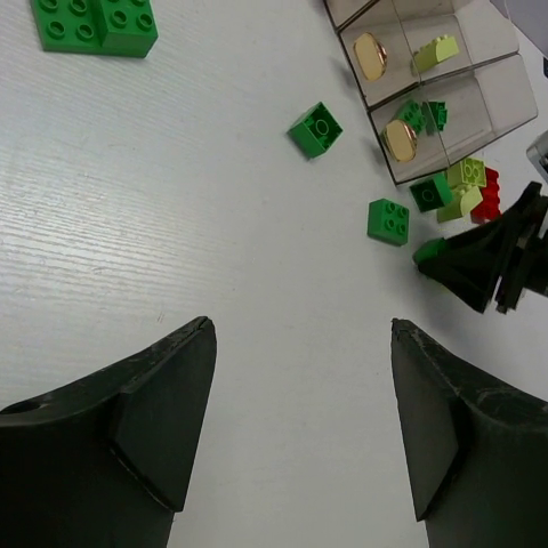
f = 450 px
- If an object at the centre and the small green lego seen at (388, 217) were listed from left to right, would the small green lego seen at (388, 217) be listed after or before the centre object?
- After
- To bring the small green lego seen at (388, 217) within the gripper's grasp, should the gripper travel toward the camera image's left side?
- No
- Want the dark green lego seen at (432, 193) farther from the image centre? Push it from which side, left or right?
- Left
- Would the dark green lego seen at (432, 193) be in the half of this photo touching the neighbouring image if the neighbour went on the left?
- No
